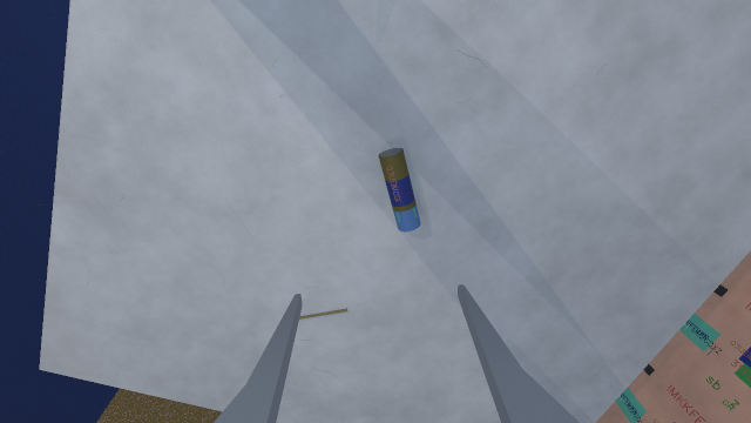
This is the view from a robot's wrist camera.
1. Measured only along the gripper's pointing direction, how far away from the fingertips is the driver bit at <322, 314>, in cm?
17.5 cm.
2. Measured only along the gripper's pointing direction, how far away from the fingertips is the battery at <399, 189>, in cm?
16.0 cm.
3. Measured only along the gripper's pointing direction, how far away from the fingertips is the surface at <590, 303>, in cm?
18.3 cm.
4. Measured only along the gripper's pointing direction, how far away from the fingertips is the surface at <305, 163>, in cm?
18.0 cm.
5. Measured only along the gripper's pointing direction, how far away from the fingertips is the surface at <507, 284>, in cm?
18.2 cm.
6. how far is the driver bit at <322, 314> off the gripper centerline, left or right, in cm?
Left by 5.2 cm.
7. Sideways adjustment for the battery at <399, 189>, in cm?
Right by 2.2 cm.
8. Hand frame: the driver bit at <322, 314>'s up/down offset from the tool axis, in cm?
Down by 15.6 cm.
